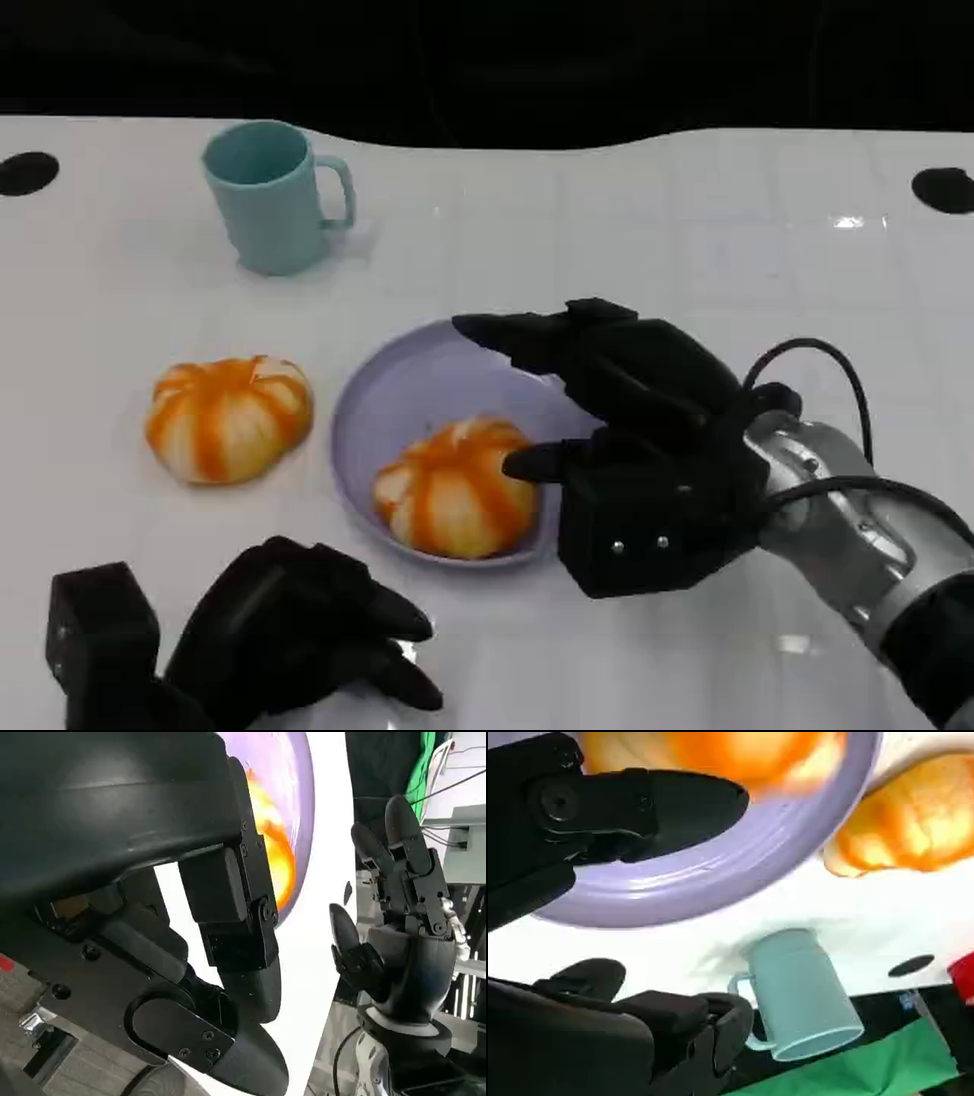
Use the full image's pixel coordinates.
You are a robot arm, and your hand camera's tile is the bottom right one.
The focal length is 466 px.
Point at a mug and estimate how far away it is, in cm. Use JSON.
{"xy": [799, 994], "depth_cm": 38.1}
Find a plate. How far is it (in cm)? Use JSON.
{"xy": [675, 887], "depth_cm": 29.0}
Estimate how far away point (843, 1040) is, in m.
0.41
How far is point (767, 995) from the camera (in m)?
0.40
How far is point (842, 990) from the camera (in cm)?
39.6
